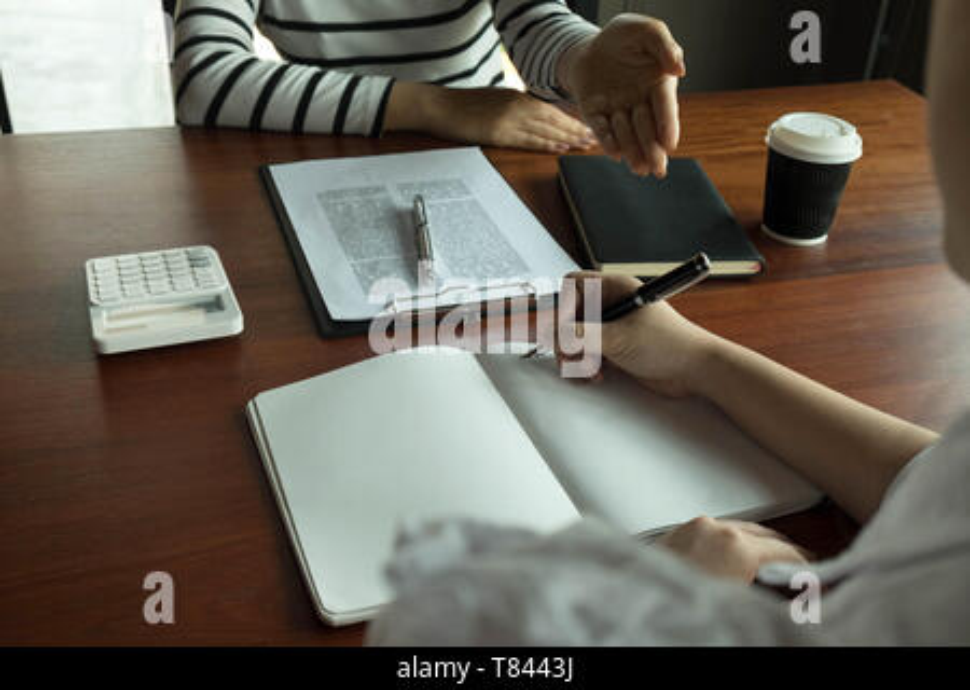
Q1. Can I get the width of the paper coffee cup? Report lengths in centimeters.
A1. 7.0 cm.

Q2. Along whichever side is longest, how long is the black notebook at pixel (654,218)? Report lengths in centimeters.
A2. 18.8 cm.

Q3. What is the length of the paper coffee cup at its widest or tallest, whichever is longer? Report lengths in centimeters.
A3. 11.4 cm.

Q4. Compute the depth of the blank notebook at pixel (492,462) in camera coordinates. Report lengths in centimeters.
A4. 98.8 cm.

